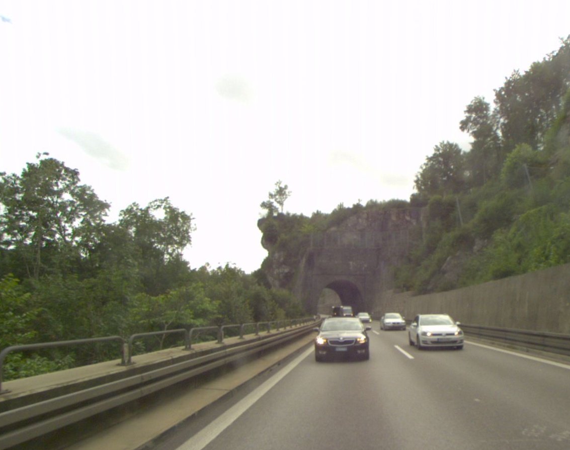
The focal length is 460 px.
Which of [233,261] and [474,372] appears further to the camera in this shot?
[233,261]

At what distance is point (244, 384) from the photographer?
389 inches

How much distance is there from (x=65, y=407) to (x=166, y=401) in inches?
102

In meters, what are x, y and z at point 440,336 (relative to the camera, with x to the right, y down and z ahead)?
(6.60, 4.60, 18.14)

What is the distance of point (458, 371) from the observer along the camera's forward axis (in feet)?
36.5

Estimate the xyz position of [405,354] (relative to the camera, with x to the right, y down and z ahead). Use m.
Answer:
(4.56, 4.80, 16.15)

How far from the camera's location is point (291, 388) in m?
9.86

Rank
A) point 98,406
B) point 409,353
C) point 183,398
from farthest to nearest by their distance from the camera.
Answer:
point 409,353 > point 183,398 > point 98,406

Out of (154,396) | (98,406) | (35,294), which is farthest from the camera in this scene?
(35,294)

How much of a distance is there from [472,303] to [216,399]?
2167 centimetres

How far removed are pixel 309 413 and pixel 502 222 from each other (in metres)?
39.2

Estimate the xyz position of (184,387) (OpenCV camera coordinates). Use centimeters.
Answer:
(-166, 276, 771)

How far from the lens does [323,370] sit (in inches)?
502

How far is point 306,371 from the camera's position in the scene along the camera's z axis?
502 inches

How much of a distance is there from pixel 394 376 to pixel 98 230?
122 ft

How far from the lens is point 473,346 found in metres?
18.6

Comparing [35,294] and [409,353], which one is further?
[35,294]

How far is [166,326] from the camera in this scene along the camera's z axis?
86.9ft

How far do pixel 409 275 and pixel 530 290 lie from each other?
6031cm

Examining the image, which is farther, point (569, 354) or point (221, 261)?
point (221, 261)

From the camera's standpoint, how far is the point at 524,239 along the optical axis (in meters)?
33.1

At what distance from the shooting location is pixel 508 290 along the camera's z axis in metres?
19.7

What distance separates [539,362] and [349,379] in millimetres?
6206
